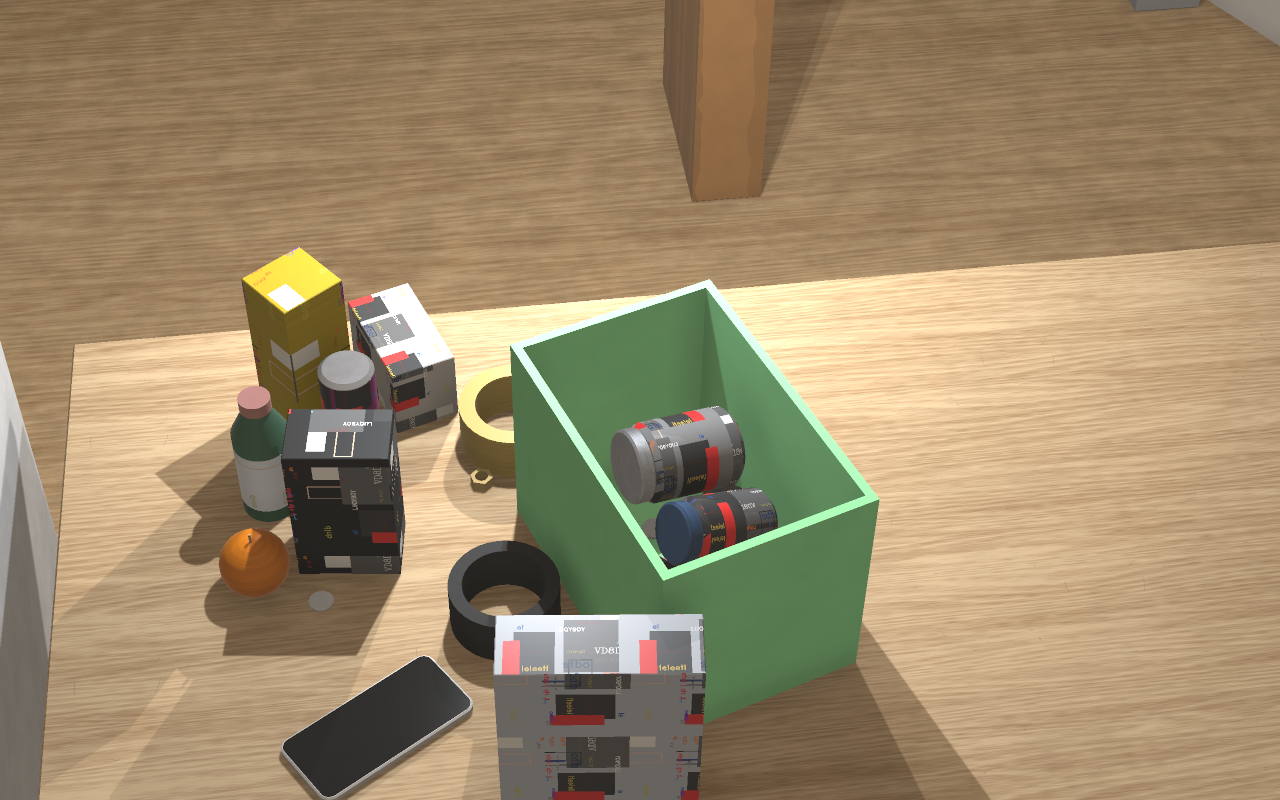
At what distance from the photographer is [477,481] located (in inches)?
77.49

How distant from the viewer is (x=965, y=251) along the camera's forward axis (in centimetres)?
350.3

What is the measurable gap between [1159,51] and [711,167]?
0.997 m

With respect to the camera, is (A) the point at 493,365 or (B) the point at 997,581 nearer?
(B) the point at 997,581

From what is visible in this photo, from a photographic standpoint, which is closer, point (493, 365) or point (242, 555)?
point (242, 555)

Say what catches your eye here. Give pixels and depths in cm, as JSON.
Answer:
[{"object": "nut", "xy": [479, 475], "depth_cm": 198.1}]

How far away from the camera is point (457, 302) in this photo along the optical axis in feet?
11.135

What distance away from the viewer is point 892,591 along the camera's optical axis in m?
1.892

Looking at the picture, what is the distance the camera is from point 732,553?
163.4 cm

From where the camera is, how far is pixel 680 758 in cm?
164.9

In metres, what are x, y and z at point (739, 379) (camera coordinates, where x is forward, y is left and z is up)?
(1.853, -0.091, 0.019)

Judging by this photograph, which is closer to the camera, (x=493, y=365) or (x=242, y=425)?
(x=242, y=425)

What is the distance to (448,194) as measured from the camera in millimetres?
3591

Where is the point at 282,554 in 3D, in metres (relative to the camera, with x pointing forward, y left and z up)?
(1.855, 0.326, -0.141)

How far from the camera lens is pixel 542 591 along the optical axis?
6.125 ft

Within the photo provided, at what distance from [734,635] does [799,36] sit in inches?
95.08

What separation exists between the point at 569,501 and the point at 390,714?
243 millimetres

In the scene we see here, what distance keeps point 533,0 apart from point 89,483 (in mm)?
2242
